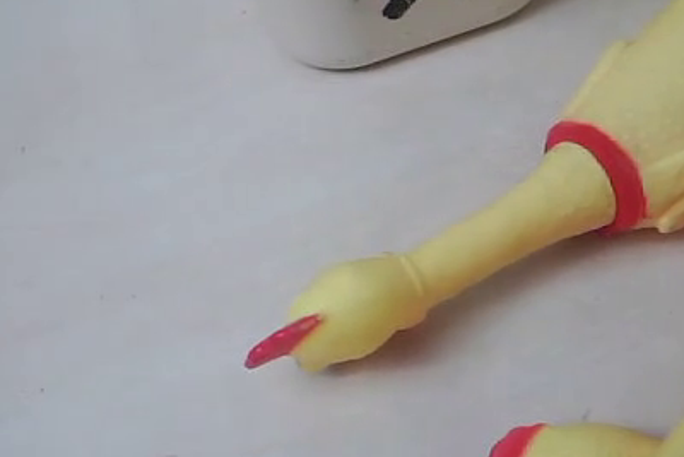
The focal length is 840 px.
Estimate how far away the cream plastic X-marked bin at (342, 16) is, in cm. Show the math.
Physical size ≈ 12.9 cm
Edge pixels: (262, 16), (508, 16)
Size in pixels = 508 − 262 = 246 px
Depth = focal length × physical size ÷ size in pixels = 840 × 12.9 ÷ 246 = 44.0 cm
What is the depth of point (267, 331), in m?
0.384
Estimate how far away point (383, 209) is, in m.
0.405
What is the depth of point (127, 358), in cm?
39.0
